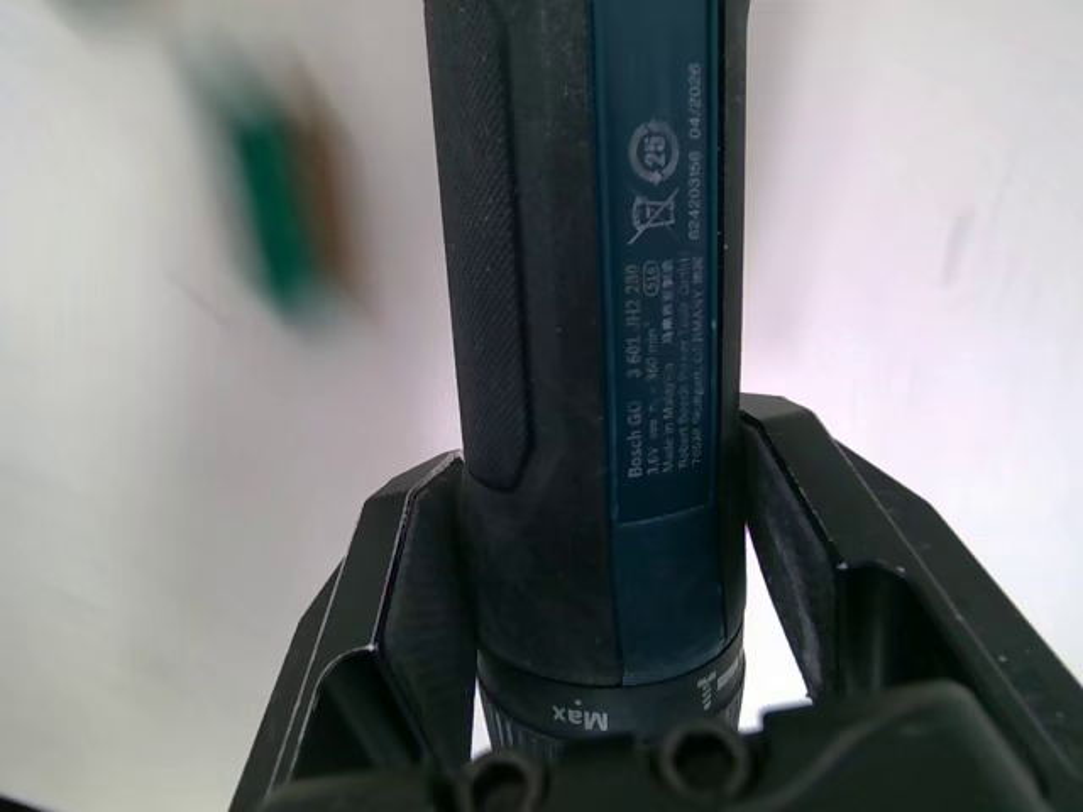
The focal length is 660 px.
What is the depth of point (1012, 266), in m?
0.125
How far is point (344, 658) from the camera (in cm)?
6.1
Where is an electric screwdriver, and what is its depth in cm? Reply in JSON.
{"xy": [588, 117], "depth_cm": 6.3}
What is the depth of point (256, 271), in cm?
15.8
